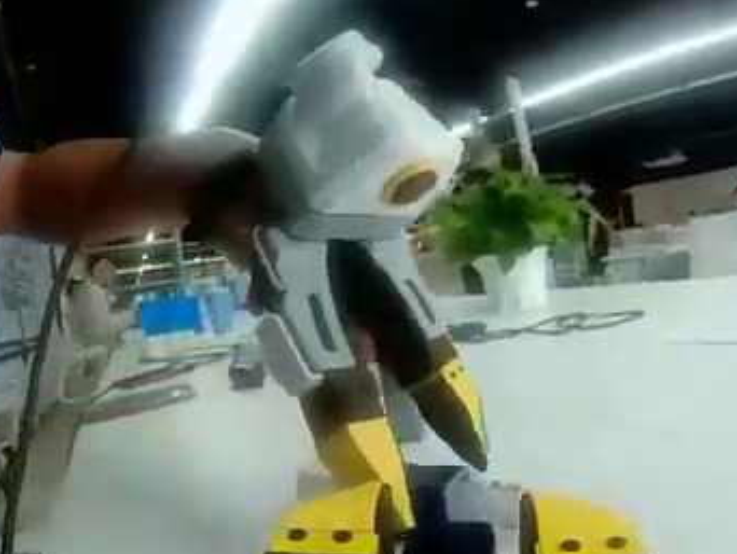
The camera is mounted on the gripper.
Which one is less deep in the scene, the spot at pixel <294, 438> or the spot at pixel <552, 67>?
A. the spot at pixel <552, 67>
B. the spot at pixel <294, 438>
B
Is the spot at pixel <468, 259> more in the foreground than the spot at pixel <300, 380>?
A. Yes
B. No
B
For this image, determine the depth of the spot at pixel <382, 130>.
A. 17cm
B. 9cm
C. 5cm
A
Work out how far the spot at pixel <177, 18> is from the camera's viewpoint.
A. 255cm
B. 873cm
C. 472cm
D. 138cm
A
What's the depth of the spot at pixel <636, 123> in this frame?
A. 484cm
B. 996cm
A
